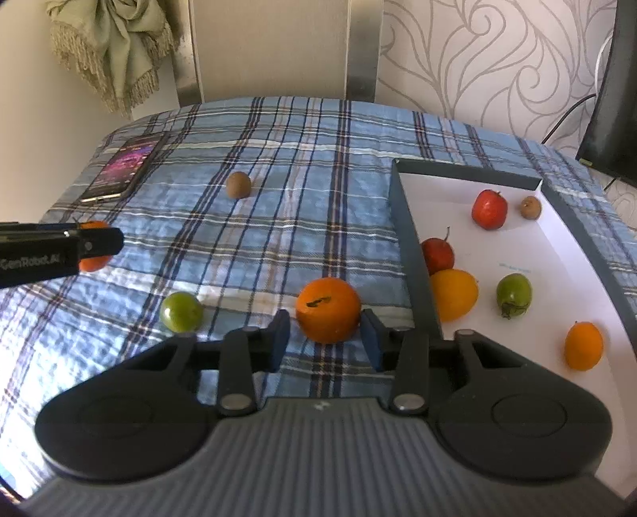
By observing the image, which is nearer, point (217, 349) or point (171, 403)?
point (171, 403)

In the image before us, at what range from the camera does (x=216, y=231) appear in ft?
0.770

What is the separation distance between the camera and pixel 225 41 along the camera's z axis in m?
0.419

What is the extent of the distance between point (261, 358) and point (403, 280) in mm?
137

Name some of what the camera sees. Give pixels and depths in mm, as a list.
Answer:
- brown kiwi (239, 185): 258 mm
- green fruit (181, 311): 161 mm
- dark-walled white box (410, 239): 184 mm

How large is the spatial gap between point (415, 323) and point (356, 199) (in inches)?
5.21

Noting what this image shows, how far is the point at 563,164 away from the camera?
35.2cm

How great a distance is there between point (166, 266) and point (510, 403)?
0.227 meters

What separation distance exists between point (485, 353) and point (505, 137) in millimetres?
439

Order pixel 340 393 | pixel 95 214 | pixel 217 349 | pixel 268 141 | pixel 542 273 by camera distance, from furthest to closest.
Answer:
pixel 268 141, pixel 95 214, pixel 542 273, pixel 340 393, pixel 217 349

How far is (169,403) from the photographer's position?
50 mm

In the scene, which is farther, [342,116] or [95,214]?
[342,116]

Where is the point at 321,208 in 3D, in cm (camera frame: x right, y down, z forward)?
(-0.1, -3.1, 25.5)

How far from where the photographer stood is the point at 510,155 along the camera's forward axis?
0.355m

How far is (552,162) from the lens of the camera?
13.86 inches

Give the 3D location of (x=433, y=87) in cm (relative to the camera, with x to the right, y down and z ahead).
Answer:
(21.1, -30.2, 48.2)

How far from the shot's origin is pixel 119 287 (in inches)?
7.44

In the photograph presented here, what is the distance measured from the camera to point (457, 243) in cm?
22.3
